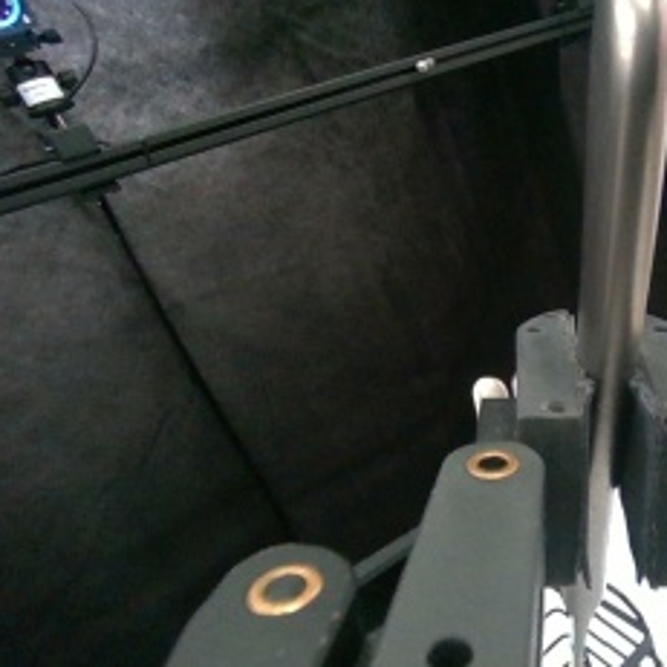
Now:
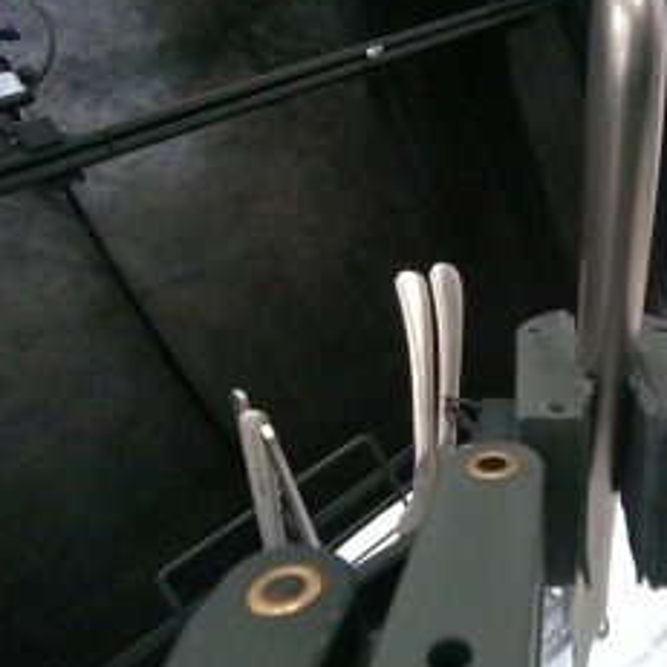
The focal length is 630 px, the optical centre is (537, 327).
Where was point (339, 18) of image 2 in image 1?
[390, 27]
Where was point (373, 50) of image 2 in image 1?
[424, 63]
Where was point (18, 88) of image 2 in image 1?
[57, 93]
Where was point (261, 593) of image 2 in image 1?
on the gripper
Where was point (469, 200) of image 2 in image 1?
[511, 220]
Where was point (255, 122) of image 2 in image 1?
[297, 134]
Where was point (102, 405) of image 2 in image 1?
[125, 422]
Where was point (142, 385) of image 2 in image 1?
[167, 402]
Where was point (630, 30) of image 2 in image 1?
moved
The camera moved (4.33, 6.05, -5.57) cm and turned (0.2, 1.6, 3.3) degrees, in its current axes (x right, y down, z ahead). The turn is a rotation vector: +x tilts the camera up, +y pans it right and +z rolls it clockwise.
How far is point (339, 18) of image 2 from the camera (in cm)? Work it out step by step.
Match in image 1: (390, 27)
Lens distortion: small
Corrected for the turn = (390, 27) rotated by (-0.2, -1.6, -3.3) degrees = (354, 37)
Shift in y = 37 - 18 = 19 px
Pixels from centre = 37 - 327 = -290 px
Depth = (focal length * move down - pixels from centre * move ahead) / shift = (630 * 6.05 - (-290) * (-5.57)) / 19 = (3811.5 - 1615.3) / 19 = 2196.2 / 19 = 115.6 cm
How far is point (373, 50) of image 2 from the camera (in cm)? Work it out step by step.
Match in image 1: (424, 63)
Lens distortion: small
Corrected for the turn = (424, 63) rotated by (-0.2, -1.6, -3.3) degrees = (391, 72)
Shift in y = 72 - 50 = 22 px
Pixels from centre = 72 - 327 = -255 px
Depth = (focal length * move down - pixels from centre * move ahead) / shift = (630 * 6.05 - (-255) * (-5.57)) / 22 = (3811.5 - 1420.35) / 22 = 2391.15 / 22 = 108.7 cm
